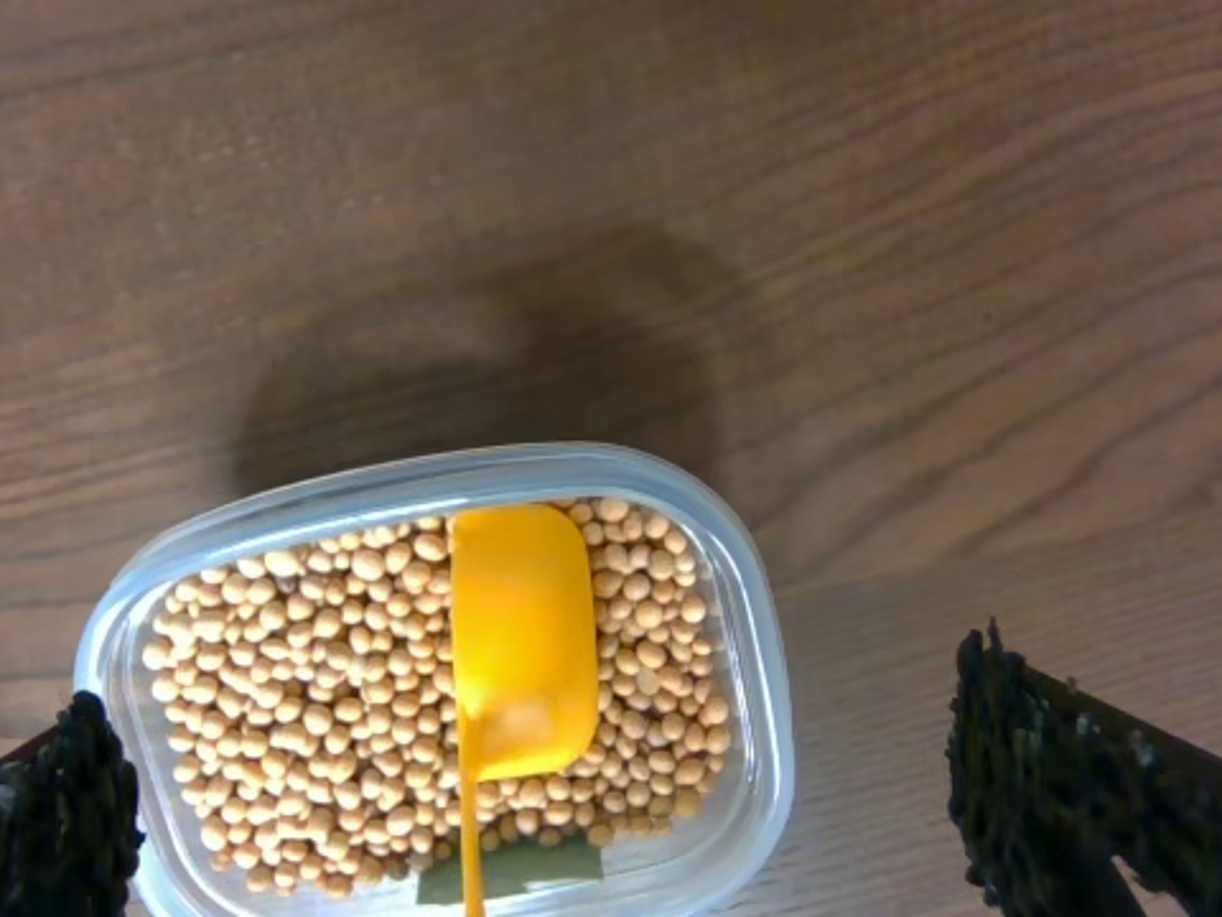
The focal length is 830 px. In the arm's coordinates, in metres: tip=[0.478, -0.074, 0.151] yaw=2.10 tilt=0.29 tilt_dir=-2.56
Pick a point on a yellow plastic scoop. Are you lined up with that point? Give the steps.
Yellow plastic scoop: pixel (520, 574)
Spot straight below the gripper: (518, 553)
Gap right in the image ≈ 0.000 m
Gap up in the image ≈ -0.004 m
Image right, in the arm's axes = (cos(yaw), sin(yaw)) = (cos(2.10), sin(2.10)) = (-0.505, 0.863)
Image up, in the arm's axes = (-sin(yaw), cos(yaw)) = (-0.863, -0.505)
Move = gap right * image right + gap up * image up = 0.000 * (-0.505, 0.863) + (-0.004) * (-0.863, -0.505) = (0.003, 0.002) m
New position = tip + move = (0.478, -0.074) + (0.003, 0.002) = (0.481, -0.072) m
Distance to move = sqrt(0.003^2 + 0.002^2) = 0.004 m
Lined up (within 0.02 m)? 0.004 < 0.02, so yes
